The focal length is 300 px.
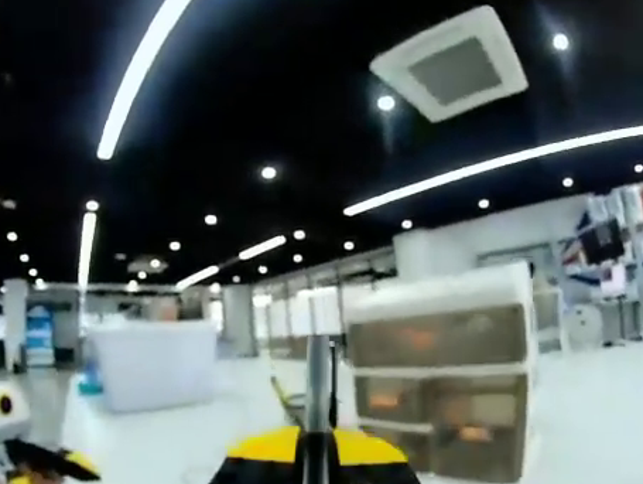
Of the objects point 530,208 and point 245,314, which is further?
point 245,314

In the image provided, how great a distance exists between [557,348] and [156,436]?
8.093 ft

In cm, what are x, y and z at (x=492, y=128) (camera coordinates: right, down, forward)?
(185.4, -133.3, 276.1)

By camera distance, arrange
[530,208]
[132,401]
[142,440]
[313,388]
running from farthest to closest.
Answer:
[530,208] > [132,401] > [142,440] > [313,388]

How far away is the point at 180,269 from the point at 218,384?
5375 mm

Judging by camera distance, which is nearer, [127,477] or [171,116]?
[127,477]

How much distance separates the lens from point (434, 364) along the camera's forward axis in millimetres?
295

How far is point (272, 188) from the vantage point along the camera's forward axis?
12.765ft

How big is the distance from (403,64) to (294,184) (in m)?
2.358

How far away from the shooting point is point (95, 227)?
3.829 m

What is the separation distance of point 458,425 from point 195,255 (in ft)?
19.759

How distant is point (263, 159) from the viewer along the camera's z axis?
320.5cm

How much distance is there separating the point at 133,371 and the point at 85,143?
2.756 metres

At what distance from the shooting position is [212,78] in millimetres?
1958

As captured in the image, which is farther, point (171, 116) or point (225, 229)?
point (225, 229)

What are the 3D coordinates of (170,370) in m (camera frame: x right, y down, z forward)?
(-0.425, 0.341, 0.701)

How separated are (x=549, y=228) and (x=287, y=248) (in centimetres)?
499.2

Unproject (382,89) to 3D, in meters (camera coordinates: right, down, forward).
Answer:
(0.502, -1.308, 2.279)

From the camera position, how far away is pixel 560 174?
3646mm

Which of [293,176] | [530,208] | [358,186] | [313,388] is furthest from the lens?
[530,208]

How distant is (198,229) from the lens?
483.0 cm

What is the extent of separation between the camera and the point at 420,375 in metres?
0.304

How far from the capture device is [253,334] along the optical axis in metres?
5.608
